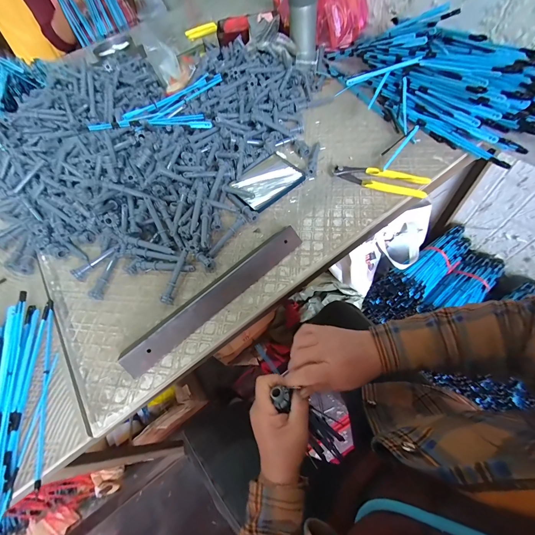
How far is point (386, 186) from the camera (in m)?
0.470
